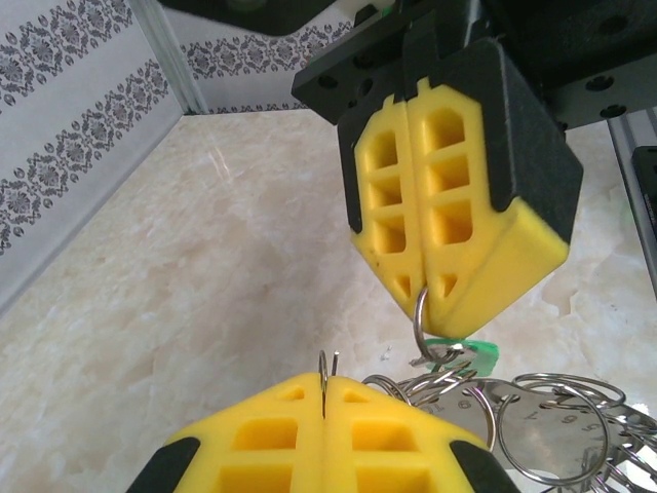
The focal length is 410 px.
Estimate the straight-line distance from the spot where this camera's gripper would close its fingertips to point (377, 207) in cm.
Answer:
5.3

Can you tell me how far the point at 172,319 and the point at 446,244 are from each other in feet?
1.31

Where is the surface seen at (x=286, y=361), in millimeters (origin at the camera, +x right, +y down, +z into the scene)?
(-32, 104, 377)

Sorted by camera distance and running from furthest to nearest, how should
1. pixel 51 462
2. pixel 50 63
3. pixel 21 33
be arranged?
pixel 50 63
pixel 21 33
pixel 51 462

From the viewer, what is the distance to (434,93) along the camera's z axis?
0.10 meters

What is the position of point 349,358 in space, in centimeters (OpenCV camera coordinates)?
(2.5, 9.8, 36.5)

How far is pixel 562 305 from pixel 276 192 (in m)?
0.37

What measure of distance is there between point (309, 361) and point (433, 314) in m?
0.28

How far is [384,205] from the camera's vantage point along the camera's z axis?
0.383 feet

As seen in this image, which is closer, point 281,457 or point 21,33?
point 281,457

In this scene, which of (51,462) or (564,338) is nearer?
(564,338)

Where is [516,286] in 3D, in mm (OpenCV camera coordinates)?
(51, 9, 105)

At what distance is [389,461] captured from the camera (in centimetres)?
5.9

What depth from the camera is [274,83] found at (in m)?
0.78

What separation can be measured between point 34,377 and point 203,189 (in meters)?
0.32

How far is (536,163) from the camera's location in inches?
3.77

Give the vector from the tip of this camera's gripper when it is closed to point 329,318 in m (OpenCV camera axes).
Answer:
(0.006, 0.034, 0.305)

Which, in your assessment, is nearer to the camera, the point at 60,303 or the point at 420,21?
the point at 420,21

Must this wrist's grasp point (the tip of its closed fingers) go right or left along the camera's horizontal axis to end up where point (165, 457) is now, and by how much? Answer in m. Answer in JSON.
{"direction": "left", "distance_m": 0.024}

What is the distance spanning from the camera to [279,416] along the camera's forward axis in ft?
0.24

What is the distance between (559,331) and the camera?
13.31 inches

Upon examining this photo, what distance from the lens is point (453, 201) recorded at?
0.322ft

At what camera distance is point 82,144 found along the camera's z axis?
64.4 cm

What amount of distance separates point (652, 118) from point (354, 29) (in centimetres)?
54.5

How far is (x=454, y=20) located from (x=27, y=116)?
66.1cm

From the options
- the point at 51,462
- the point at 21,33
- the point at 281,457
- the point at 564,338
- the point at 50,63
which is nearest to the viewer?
the point at 281,457

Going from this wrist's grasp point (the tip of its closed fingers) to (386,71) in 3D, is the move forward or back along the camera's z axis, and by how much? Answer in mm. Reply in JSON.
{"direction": "forward", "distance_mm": 24}
